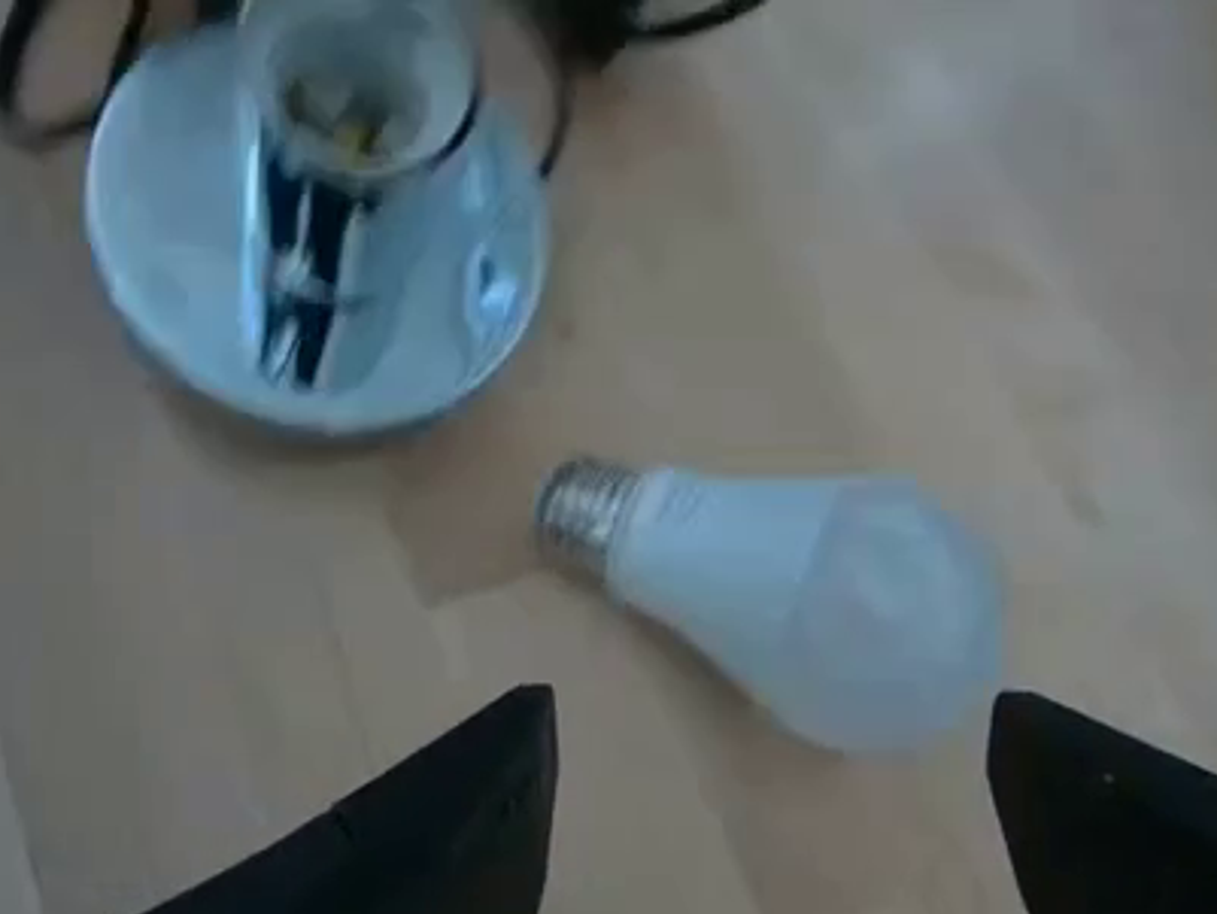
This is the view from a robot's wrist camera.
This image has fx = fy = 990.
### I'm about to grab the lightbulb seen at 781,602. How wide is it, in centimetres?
4.9 cm

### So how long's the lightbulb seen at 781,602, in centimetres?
8.3 cm

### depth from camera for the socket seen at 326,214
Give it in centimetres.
21.0 cm

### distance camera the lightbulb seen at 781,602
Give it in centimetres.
19.7 cm

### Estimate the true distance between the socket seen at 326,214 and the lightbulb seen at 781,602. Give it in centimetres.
12.7 cm

